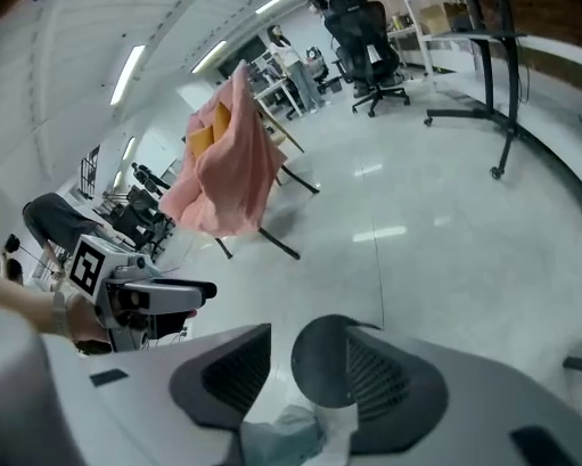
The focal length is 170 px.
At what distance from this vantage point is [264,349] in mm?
87

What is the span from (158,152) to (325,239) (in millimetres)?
5215

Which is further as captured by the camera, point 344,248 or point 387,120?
point 387,120

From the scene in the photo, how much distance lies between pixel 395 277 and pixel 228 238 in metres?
1.315

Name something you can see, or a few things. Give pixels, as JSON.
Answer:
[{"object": "wastebasket", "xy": [319, 362]}]

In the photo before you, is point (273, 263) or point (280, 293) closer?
point (280, 293)

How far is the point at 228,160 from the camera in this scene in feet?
1.961

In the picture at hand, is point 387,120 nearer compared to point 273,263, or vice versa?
point 273,263

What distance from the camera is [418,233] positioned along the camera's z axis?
0.578 m

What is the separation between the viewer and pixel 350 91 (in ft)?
8.506

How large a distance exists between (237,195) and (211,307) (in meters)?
0.812

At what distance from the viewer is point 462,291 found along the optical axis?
37.1 cm

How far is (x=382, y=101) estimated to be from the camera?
1.570 metres

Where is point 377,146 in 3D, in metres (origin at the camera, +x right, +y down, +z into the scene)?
(0.607, -0.636, 1.079)

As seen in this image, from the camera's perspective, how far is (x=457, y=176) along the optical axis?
593 millimetres

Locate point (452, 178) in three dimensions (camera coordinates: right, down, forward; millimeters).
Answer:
(761, -280, 603)

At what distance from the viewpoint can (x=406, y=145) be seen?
3.018 ft

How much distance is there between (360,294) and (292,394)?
0.461 m
